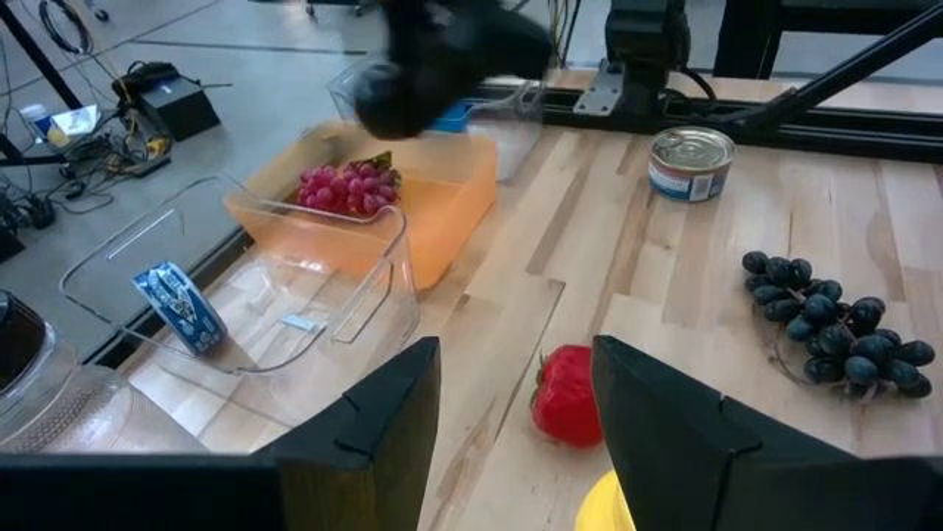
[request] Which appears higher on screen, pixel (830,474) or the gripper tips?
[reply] The gripper tips.
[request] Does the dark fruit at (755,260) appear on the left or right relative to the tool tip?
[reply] Right.
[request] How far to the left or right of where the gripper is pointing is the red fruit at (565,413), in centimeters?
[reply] 4.7 centimeters to the right.
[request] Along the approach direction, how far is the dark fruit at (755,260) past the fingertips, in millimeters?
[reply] Roughly 289 millimeters.
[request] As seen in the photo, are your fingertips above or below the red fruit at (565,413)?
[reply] Above.
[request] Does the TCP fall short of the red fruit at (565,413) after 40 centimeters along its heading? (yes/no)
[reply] No.
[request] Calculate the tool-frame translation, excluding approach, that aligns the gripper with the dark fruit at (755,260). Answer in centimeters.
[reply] 22.8 centimeters to the right; 7.6 centimeters down.
